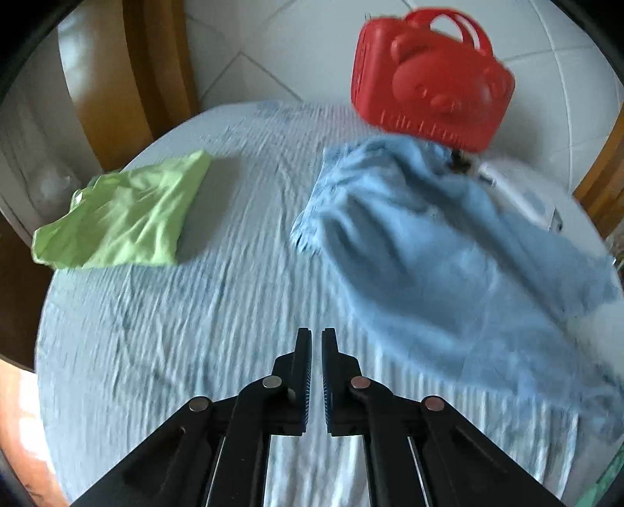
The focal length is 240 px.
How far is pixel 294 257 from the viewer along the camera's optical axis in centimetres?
24.3

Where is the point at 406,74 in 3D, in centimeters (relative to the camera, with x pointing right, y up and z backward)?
(14.4, 32.1, -27.0)

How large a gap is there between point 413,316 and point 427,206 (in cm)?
11.5

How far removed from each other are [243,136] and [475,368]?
48.9cm

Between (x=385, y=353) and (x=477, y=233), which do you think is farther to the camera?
(x=477, y=233)

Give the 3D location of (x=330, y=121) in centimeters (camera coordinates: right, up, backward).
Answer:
(2.5, 29.2, -39.9)

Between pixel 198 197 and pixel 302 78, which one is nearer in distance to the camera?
pixel 198 197

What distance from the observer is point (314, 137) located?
14.36 inches

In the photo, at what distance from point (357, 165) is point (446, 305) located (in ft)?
0.562

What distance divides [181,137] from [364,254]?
0.486 metres

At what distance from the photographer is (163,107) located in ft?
1.490

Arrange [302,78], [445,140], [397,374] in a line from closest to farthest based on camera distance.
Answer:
[397,374], [445,140], [302,78]

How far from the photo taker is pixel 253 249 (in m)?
0.250

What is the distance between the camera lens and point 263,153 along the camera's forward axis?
0.345m

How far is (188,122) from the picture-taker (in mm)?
454

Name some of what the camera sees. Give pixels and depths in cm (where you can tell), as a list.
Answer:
- light blue garment (429, 249): 21.6 cm
- red bear-shaped case (425, 78)
- round table (175, 331): 20.5 cm
- folded green garment (124, 214): 25.3 cm

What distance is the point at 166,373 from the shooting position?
18.3 centimetres

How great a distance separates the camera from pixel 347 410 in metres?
0.070
